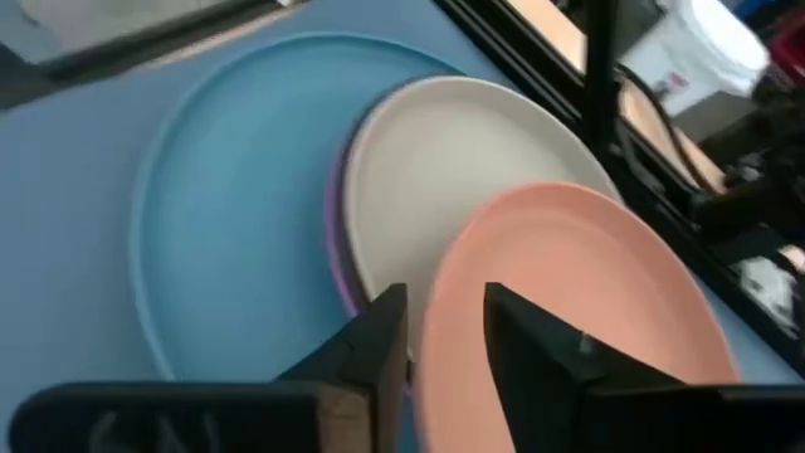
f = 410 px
Prompt: Which way, up or down in its own camera frame, should the end effector shift to point directly at the beige plate @ <466, 165>?
Response: up

Prompt: How far to the side of the end effector does the purple plate @ <337, 239> lie (centimeters)?
Response: 3.7 cm to the left

Prompt: Would you say the wide light-blue plate @ <240, 189> is left or right of the gripper?
Response: left

Prompt: I'm aiming for the orange plate @ <579, 290>: left or right from here?
Response: right

Prompt: Tell me the sideways distance I'd have to cover to line up with the beige plate @ <466, 165>. Use centimeters.
Response: 2.2 cm to the right

Prompt: What's the vertical misalignment between the gripper heading and the wide light-blue plate @ <240, 189>, seen in the wrist cam (centimeters)?
Response: 0.9 cm up

Prompt: How far ahead of your fingertips is the wide light-blue plate @ <240, 189>, counting only the way the gripper faces (centimeters)?
Response: 7.6 cm

